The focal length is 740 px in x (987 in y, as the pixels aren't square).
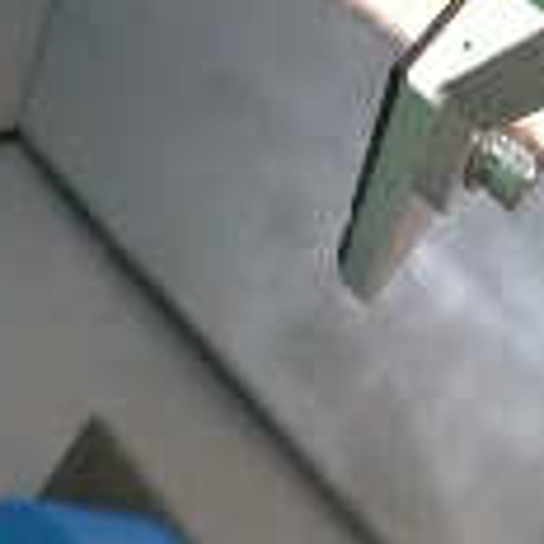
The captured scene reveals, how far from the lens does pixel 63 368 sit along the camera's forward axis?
380mm

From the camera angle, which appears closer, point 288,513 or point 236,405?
point 288,513

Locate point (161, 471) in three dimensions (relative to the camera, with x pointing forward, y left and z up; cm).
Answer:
(36.8, 5.6, -7.5)

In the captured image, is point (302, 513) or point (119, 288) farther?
point (119, 288)

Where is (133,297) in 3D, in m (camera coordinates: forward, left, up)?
(0.448, 0.086, -0.012)

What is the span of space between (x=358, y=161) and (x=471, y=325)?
0.325ft

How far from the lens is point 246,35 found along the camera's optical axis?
0.501 meters

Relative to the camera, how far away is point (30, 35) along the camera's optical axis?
503 millimetres

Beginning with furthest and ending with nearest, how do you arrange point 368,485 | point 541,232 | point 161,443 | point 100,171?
point 100,171 > point 541,232 > point 368,485 > point 161,443

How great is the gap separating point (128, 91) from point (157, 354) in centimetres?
14.9

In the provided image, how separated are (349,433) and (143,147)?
0.190 m

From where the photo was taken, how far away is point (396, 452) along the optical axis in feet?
1.346

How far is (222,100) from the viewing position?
48.6cm

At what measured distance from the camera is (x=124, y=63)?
50.1cm

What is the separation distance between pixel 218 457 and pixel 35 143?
21.5 centimetres

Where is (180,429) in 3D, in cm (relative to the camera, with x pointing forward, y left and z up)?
(39.4, 4.9, -6.3)

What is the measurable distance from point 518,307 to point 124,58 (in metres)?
0.277

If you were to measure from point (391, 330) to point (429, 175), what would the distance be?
325 millimetres

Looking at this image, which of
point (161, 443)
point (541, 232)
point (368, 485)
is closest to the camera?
point (161, 443)

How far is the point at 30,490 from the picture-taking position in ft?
1.053

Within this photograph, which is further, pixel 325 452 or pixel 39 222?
pixel 39 222

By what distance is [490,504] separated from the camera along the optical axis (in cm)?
40.0

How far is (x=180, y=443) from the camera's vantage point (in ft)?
1.269
